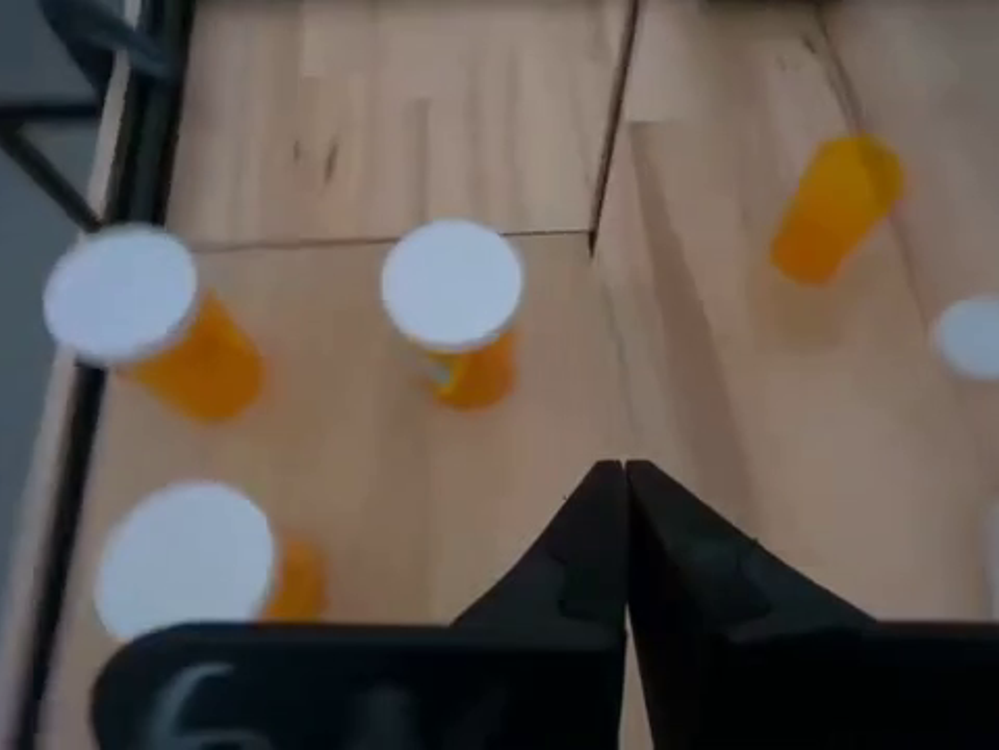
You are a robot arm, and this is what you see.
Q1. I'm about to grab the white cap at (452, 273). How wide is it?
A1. 0.043 m

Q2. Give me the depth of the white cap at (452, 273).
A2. 0.211 m

